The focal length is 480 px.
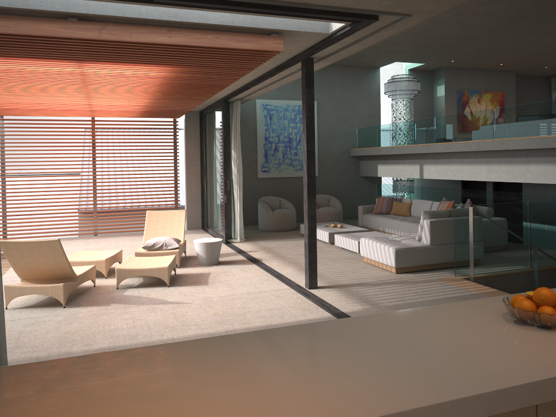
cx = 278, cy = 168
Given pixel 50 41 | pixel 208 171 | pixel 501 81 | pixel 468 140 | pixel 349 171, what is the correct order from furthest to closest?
pixel 501 81
pixel 349 171
pixel 208 171
pixel 468 140
pixel 50 41

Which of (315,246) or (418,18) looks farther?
(315,246)

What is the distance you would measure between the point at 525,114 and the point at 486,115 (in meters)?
0.87

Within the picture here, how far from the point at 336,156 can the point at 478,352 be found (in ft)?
38.1

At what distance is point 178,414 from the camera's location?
139cm

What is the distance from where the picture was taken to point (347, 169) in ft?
44.2

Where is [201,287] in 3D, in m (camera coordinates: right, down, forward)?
(-1.02, 1.59, 6.39)

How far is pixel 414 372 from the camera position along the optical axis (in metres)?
1.63

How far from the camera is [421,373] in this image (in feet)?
5.34

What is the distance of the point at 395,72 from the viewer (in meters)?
14.1

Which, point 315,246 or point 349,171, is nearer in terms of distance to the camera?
point 315,246

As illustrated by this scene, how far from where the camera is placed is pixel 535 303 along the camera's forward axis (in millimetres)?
2085

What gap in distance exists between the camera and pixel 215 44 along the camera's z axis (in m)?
4.65

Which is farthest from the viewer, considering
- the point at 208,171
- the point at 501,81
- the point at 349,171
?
the point at 501,81

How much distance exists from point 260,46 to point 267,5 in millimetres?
808

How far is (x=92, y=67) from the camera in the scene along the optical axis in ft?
18.1

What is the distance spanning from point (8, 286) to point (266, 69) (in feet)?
13.9

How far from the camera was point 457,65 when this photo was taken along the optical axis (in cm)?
1376

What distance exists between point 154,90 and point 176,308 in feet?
11.4

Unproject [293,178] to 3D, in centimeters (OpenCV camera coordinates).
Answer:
(42, 29, 1291)

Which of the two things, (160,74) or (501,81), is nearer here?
(160,74)

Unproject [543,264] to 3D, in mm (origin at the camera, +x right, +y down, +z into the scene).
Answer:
(3986, 1439, 7197)

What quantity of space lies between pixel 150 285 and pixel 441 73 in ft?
35.7
